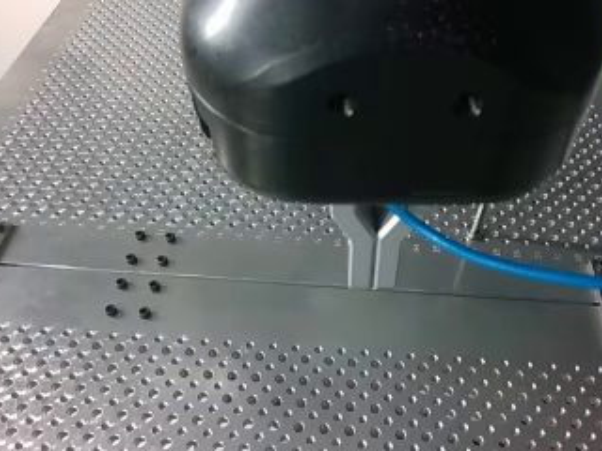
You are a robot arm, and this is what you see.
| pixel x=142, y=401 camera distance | 47 cm |
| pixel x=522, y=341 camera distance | 49 cm |
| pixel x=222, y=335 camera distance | 50 cm |
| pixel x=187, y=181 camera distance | 64 cm |
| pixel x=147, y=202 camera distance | 62 cm |
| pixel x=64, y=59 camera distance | 80 cm |
